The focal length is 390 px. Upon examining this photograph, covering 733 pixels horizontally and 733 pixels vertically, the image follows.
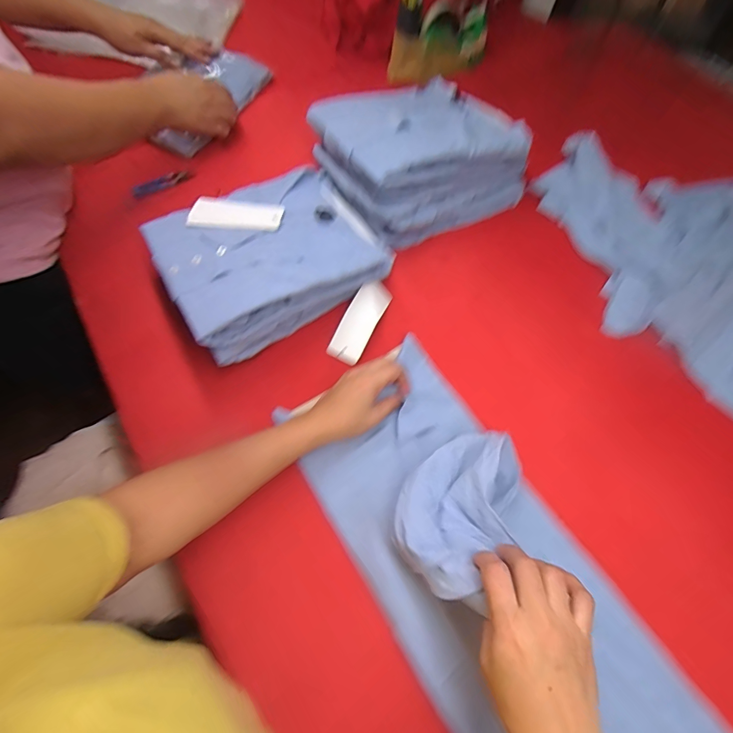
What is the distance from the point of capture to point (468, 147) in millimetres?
514

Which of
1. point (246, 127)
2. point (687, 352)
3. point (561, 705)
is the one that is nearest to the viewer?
point (561, 705)

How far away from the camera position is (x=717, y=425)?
1.557 ft

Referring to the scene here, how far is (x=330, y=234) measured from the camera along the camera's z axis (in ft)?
1.733

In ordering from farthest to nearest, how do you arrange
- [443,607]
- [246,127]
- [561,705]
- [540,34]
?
[540,34] > [246,127] > [443,607] > [561,705]

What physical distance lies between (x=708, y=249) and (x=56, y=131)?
0.858m

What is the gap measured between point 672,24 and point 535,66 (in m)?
0.589

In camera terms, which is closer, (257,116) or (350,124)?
(350,124)

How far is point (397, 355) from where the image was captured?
50.8 cm

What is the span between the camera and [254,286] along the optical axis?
1.496ft

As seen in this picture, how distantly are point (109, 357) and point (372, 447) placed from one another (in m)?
0.375

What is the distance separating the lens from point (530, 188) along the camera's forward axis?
2.029ft

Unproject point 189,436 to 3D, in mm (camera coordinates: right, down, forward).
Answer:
(-252, 100, 557)

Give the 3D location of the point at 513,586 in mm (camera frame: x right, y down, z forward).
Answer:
(110, 166, 294)

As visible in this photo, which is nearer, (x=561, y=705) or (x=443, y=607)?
(x=561, y=705)

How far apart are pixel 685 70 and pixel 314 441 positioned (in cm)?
125.6

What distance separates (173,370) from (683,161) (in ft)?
3.815

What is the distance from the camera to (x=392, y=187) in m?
0.503

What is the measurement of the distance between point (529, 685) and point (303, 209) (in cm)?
55.1

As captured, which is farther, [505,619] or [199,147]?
[199,147]

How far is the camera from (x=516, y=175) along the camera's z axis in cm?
59.3

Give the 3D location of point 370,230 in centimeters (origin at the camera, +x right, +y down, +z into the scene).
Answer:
(0.7, -20.6, 59.2)

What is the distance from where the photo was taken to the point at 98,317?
1.758ft
